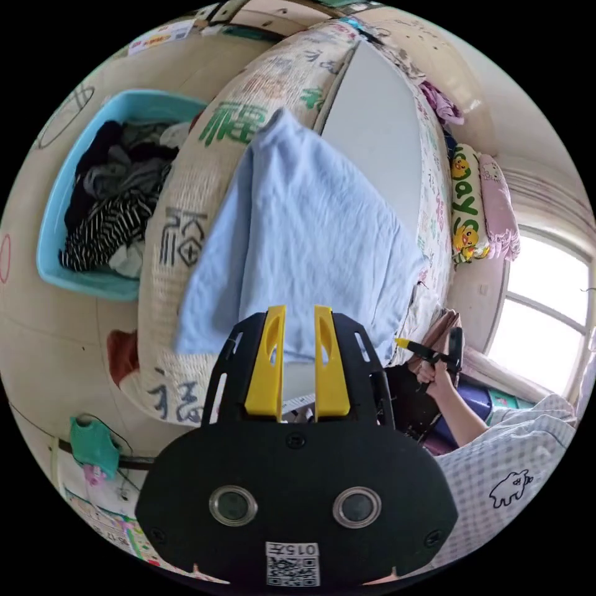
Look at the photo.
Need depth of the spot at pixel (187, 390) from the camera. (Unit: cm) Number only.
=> 20.7
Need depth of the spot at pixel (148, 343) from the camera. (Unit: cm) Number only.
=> 18.4
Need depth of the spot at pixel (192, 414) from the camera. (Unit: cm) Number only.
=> 21.4
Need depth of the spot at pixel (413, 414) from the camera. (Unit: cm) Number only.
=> 98.3
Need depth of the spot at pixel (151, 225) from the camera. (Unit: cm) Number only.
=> 17.1
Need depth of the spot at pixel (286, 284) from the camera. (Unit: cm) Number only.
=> 23.3
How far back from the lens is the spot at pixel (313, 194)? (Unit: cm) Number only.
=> 22.2
